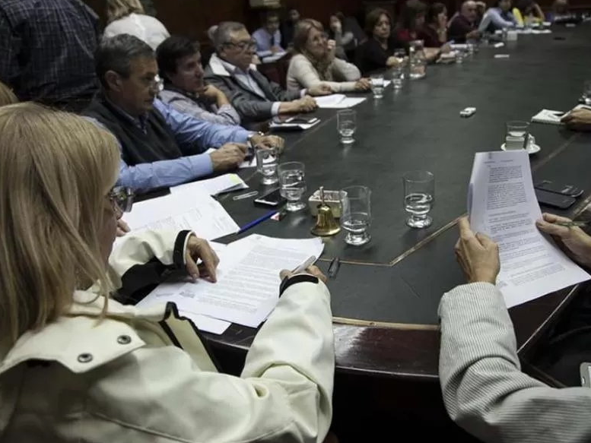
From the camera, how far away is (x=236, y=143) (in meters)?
2.21

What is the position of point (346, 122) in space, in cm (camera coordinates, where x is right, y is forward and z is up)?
(23, 225, 44)

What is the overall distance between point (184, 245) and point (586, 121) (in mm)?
1739

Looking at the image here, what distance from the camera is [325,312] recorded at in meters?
0.97

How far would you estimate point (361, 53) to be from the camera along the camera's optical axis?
459 centimetres

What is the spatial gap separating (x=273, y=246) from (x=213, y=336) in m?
0.36

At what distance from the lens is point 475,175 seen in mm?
1094

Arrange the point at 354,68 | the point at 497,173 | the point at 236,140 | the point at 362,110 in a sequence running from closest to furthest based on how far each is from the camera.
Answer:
the point at 497,173 → the point at 236,140 → the point at 362,110 → the point at 354,68

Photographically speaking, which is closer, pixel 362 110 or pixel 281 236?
pixel 281 236

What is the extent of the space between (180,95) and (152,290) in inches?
66.1

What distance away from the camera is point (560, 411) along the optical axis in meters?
0.76

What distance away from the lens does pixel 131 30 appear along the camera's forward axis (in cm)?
376

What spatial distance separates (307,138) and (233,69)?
1126 millimetres

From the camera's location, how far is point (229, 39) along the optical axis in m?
3.07

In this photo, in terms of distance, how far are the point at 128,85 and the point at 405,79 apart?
2.21 m

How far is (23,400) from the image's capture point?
0.62 metres

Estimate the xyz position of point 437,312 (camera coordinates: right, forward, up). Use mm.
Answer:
(283, 1014, -182)

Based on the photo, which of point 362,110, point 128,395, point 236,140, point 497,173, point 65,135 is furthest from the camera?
point 362,110

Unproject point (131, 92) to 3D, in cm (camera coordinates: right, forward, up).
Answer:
(-65, 204, 51)

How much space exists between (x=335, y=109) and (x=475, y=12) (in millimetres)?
5607

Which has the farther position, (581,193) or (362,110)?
(362,110)

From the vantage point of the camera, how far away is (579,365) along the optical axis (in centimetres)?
109

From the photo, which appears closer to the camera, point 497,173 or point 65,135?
point 65,135
